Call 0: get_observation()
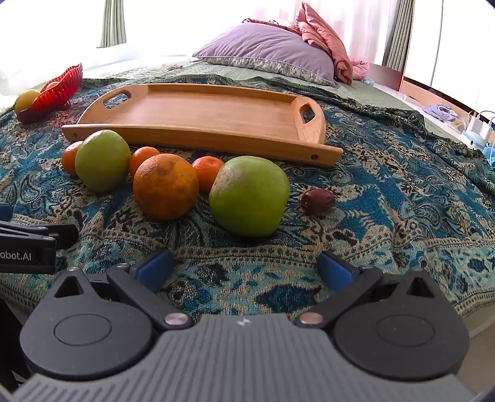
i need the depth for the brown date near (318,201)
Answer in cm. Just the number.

18

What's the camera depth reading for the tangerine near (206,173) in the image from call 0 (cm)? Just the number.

19

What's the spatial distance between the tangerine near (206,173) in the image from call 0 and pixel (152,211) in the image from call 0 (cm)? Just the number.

6

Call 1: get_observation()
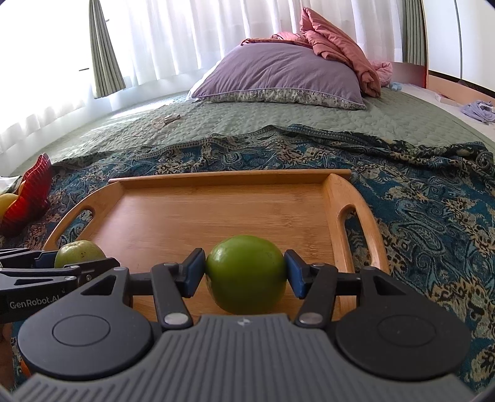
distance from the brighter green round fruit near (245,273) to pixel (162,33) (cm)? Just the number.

174

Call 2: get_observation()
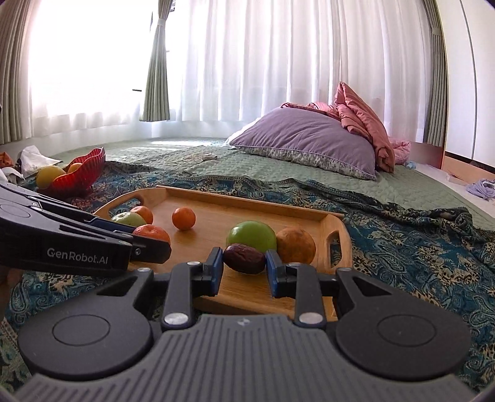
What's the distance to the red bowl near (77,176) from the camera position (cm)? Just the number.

41

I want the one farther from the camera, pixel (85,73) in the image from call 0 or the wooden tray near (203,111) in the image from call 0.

pixel (85,73) in the image from call 0

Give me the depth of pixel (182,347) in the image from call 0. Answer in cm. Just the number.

5

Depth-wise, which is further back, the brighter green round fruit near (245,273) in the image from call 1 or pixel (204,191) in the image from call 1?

pixel (204,191) in the image from call 1

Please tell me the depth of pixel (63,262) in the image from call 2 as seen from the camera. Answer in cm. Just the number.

8

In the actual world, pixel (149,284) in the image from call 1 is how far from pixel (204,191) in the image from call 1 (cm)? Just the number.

23

